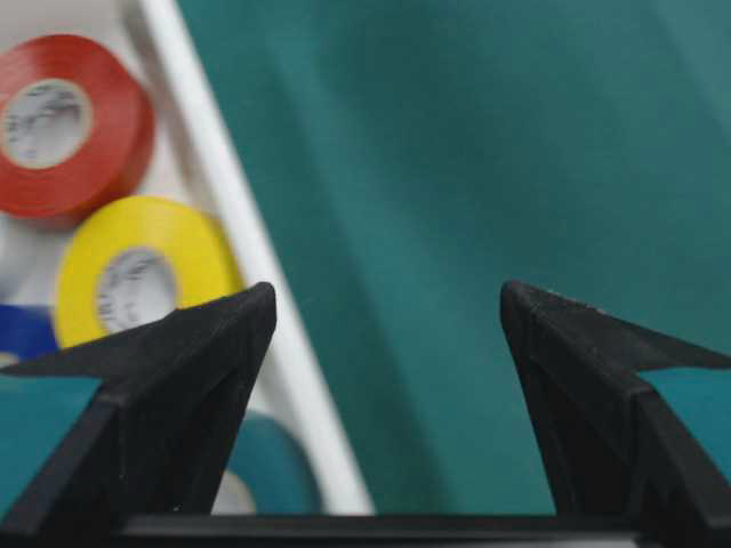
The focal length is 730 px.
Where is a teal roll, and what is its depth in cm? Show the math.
Location: (268, 468)
Edge pixels: (246, 487), (300, 449)
Apparent size = sqrt((300 - 246)**2 + (487 - 449)**2) = 66 px
True size ~ 2.2 cm
Distance = focal length * true size / apparent size = 730 * 2.2 / 66 = 24.3 cm
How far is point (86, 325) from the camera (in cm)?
27.1
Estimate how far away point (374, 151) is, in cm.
26.0
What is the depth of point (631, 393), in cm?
9.8
